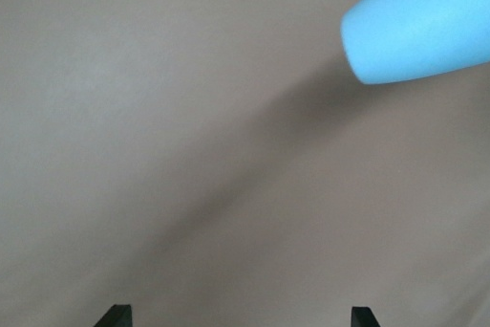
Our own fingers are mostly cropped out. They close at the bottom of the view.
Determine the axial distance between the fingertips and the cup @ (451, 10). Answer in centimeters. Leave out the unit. 9.5
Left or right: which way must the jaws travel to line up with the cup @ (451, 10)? right
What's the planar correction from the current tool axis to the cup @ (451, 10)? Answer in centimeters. right by 13.3 and up by 16.2
